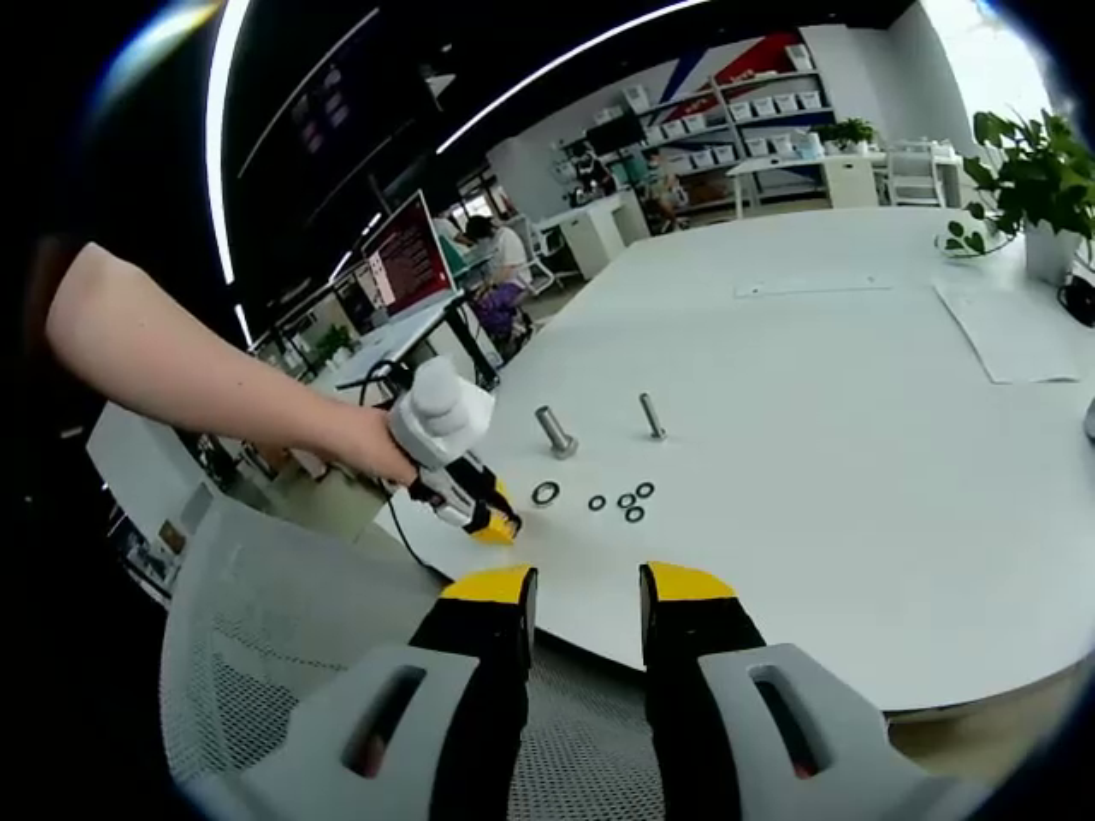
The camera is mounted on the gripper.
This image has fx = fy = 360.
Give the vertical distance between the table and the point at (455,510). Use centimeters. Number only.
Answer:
8.5
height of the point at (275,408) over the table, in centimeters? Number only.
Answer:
25.4
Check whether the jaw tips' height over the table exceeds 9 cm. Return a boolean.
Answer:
True.
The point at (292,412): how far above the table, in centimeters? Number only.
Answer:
24.0
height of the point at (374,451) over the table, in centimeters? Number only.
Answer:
17.0
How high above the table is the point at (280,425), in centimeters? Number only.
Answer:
24.0
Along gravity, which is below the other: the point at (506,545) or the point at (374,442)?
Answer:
point at (506,545)
